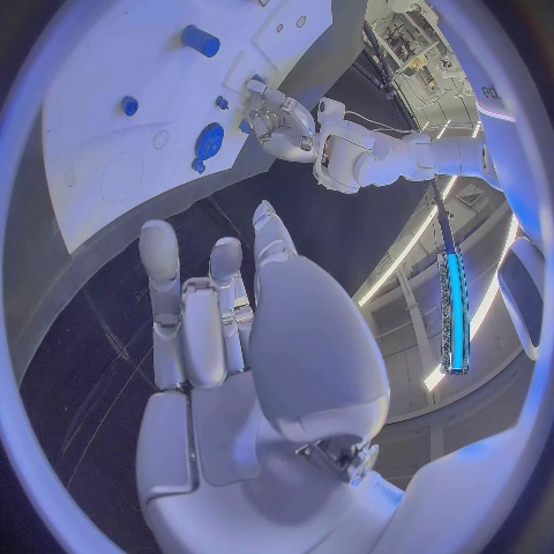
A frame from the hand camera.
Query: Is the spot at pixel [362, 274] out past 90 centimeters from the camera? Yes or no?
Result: Yes.
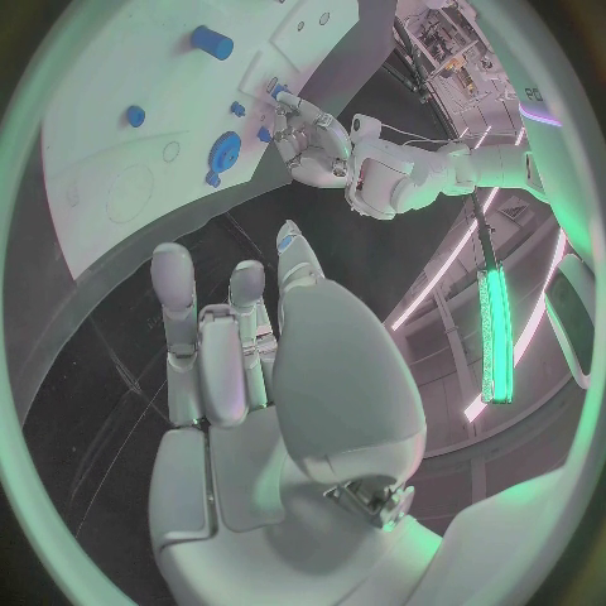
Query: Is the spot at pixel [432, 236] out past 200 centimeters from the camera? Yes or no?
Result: No.
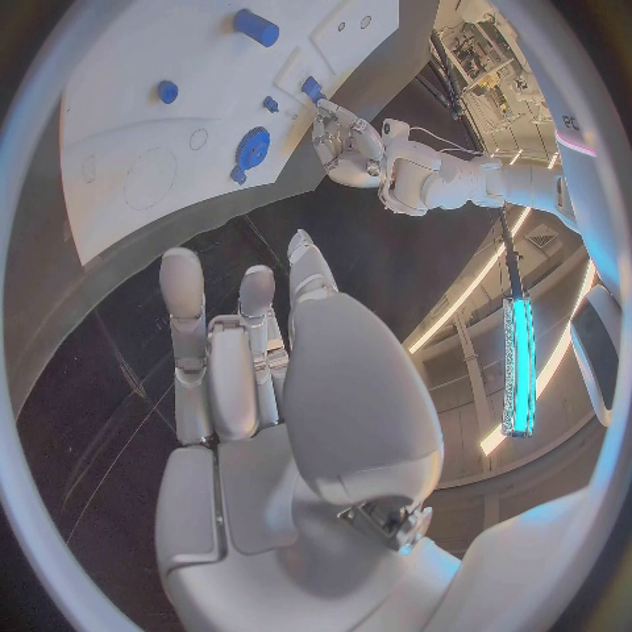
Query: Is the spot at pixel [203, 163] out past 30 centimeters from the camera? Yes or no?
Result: No.
